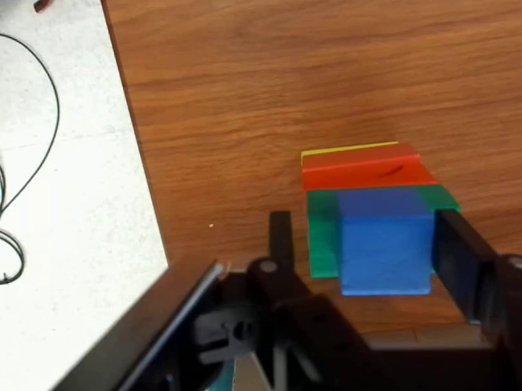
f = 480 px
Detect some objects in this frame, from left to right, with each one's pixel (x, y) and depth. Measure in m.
- green block: [322, 210], 0.185 m
- red block: [403, 171], 0.212 m
- green block: [436, 197], 0.179 m

